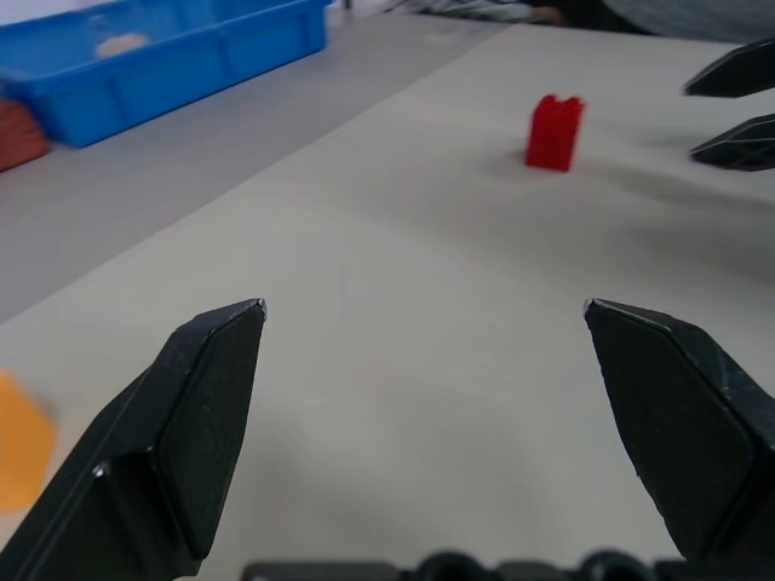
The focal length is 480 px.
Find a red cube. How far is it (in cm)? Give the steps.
Location: (552, 131)
Edges: (547, 170), (560, 97)
Size in the image = sqrt((560 - 547)^2 + (170 - 97)^2) = 74 px
Real size ≈ 4.7 cm
Depth = focal length * real size / size in the image = 480 * 4.7 / 74 = 30.5 cm
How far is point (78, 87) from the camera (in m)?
0.379
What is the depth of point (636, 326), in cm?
8.3
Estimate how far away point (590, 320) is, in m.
0.102
